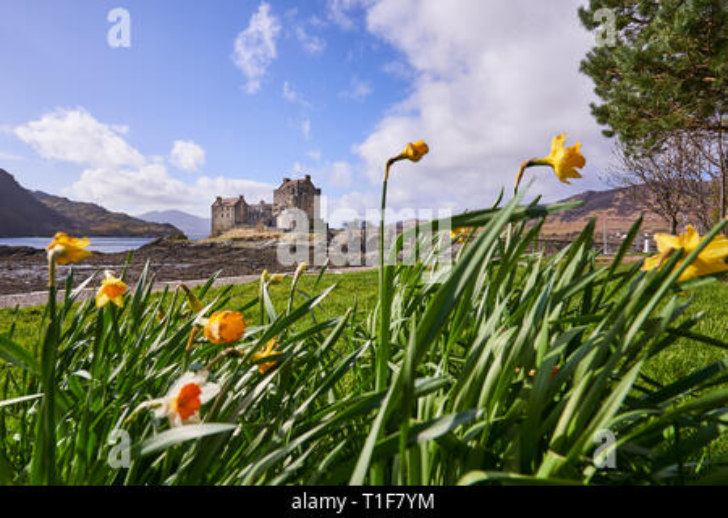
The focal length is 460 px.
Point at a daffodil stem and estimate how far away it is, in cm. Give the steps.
Location: (382, 300)
Endpoints: (382, 389), (389, 162)
Size in pixels = sqrt((389 - 382)^2 + (389 - 162)^2) = 227 px
Physical size ≈ 24.0 cm
Distance from the camera = focal length * physical size / size in pixels = 460 * 24.0 / 227 = 48.6 cm
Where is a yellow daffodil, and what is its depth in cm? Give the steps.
Location: (558, 161)
Endpoints: (516, 175), (581, 154)
Size in pixels = sqrt((581 - 516)^2 + (175 - 154)^2) = 68 px
Physical size ≈ 8.7 cm
Distance from the camera = focal length * physical size / size in pixels = 460 * 8.7 / 68 = 58.9 cm
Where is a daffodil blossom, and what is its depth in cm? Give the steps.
Location: (185, 399)
Endpoints: (159, 418), (211, 382)
Size in pixels = sqrt((211 - 159)^2 + (418 - 382)^2) = 63 px
Physical size ≈ 6.3 cm
Distance from the camera = focal length * physical size / size in pixels = 460 * 6.3 / 63 = 46.0 cm
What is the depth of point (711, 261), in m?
0.466
